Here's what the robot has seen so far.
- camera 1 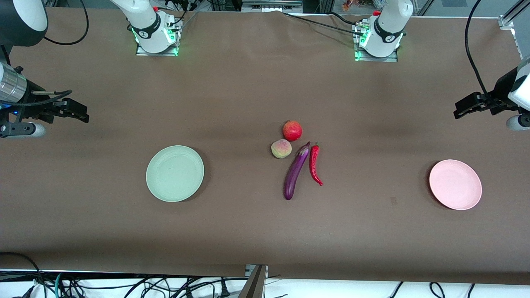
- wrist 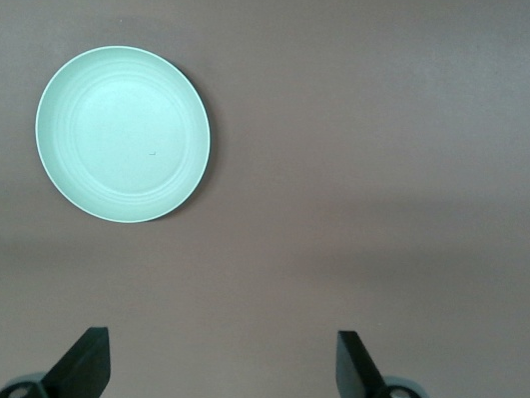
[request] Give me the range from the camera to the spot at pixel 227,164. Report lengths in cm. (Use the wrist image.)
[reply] About 52.3 cm
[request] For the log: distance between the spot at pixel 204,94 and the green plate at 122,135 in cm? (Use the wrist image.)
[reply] About 12.3 cm
